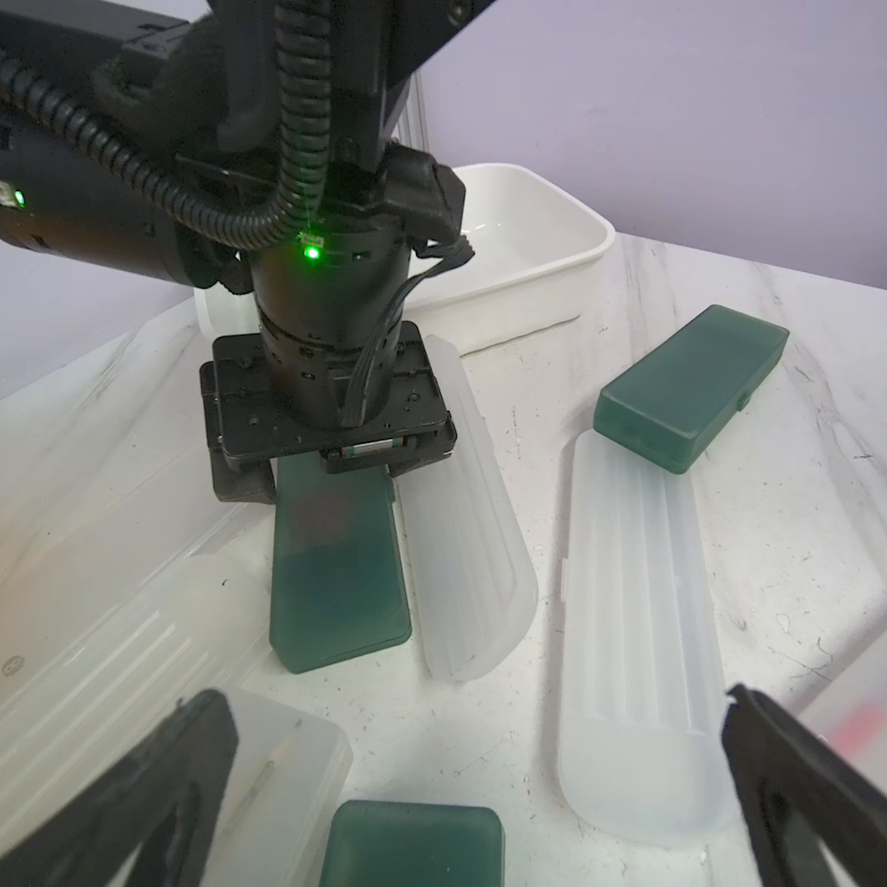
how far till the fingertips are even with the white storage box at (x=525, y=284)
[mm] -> about 357 mm
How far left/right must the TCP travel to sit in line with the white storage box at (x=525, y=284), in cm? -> right: 3.2 cm
